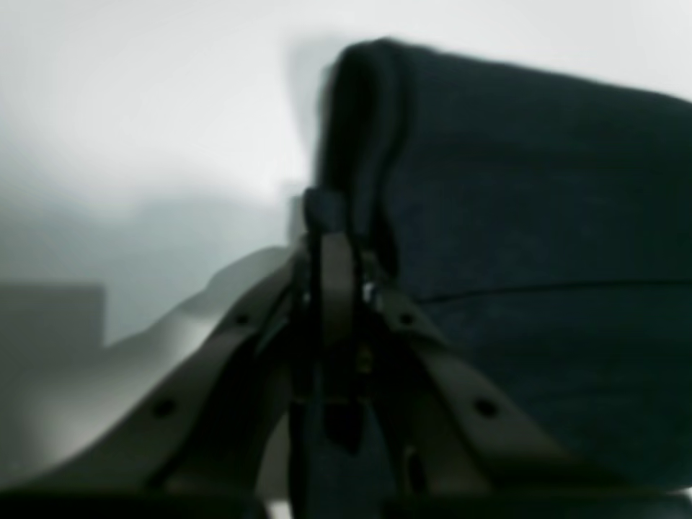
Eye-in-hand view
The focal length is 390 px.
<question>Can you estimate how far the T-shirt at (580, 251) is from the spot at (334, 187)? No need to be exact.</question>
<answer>Measured point to point, the spot at (334, 187) and the T-shirt at (580, 251) are 11 cm apart.</answer>
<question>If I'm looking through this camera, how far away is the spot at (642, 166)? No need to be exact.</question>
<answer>From where the picture was taken, the spot at (642, 166) is about 17 cm away.</answer>
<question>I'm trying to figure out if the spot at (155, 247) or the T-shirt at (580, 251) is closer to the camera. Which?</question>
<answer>Between the spot at (155, 247) and the T-shirt at (580, 251), the one closer to the camera is the spot at (155, 247).</answer>
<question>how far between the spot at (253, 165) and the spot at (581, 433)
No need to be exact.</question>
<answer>The estimated distance from the spot at (581, 433) to the spot at (253, 165) is 17 cm.</answer>
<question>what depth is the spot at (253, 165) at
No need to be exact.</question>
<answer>Along the camera's viewing axis, the spot at (253, 165) is 14 cm out.</answer>
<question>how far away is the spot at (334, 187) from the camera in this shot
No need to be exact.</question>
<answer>Relative to the camera, the spot at (334, 187) sits at a depth of 14 cm.</answer>
